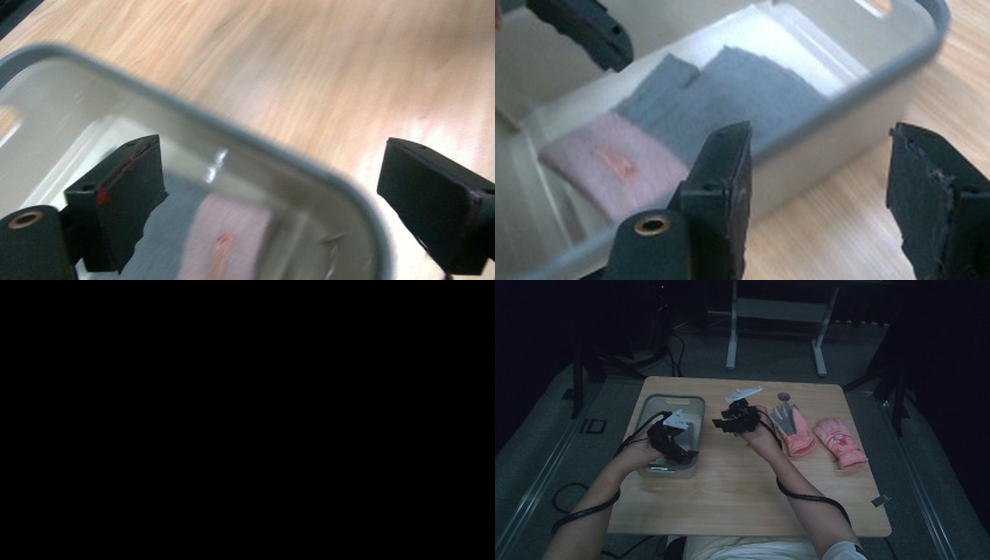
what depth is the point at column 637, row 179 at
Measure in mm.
Its depth is about 230 millimetres.
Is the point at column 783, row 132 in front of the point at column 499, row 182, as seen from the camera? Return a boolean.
True
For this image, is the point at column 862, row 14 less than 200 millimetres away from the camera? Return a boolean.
False
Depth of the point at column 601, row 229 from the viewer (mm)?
Roughly 261 millimetres from the viewpoint.
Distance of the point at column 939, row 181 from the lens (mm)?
The point at column 939, row 181 sits about 75 millimetres away.
